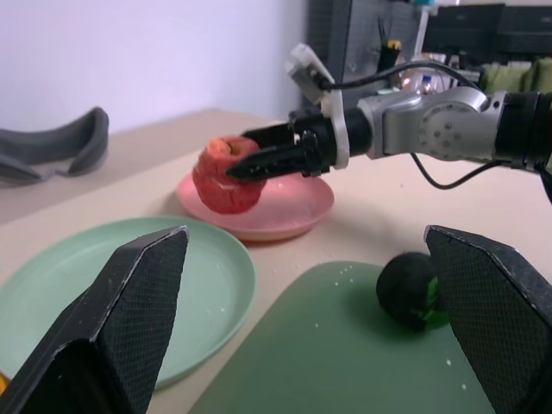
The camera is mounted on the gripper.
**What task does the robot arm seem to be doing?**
Moving a red object by a plate

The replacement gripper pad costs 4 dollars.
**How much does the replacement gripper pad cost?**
4 dollars

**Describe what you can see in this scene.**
A robot arm holds a red, apple-like object above a table with a pink plate and a light green plate on it. A dark round object sits on a green surface nearby, and the black fingers of another gripper frame the view. There is a plain pale wall and some equipment in the background.

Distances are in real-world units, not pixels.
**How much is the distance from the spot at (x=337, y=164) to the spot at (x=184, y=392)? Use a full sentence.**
Going straight from the spot at (x=337, y=164) to the spot at (x=184, y=392) covers 23.0 cm.

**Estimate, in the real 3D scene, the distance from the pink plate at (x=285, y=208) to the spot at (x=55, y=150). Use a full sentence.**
The 3D distance between the pink plate at (x=285, y=208) and the spot at (x=55, y=150) comes to 37.2 cm.

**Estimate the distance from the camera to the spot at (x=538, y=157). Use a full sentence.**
The distance from the camera to the spot at (x=538, y=157) is 27.5 cm.

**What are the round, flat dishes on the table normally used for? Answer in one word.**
Eating

